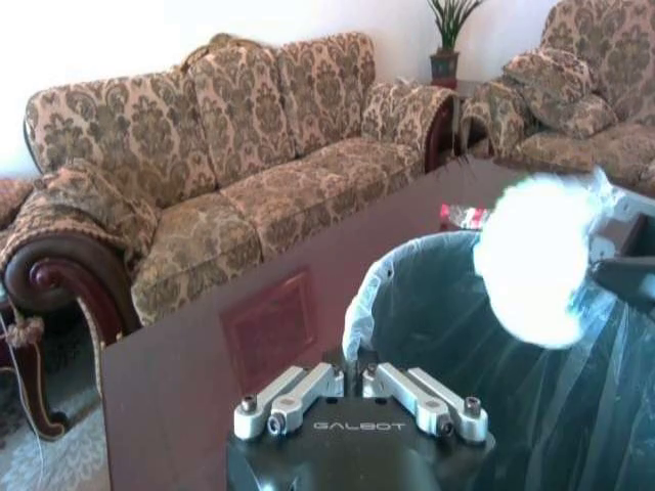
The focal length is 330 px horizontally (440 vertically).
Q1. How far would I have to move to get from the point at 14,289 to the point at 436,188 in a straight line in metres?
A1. about 1.54 meters

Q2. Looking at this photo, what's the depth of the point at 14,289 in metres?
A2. about 1.10 meters

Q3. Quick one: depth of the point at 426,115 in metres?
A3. about 1.99 meters

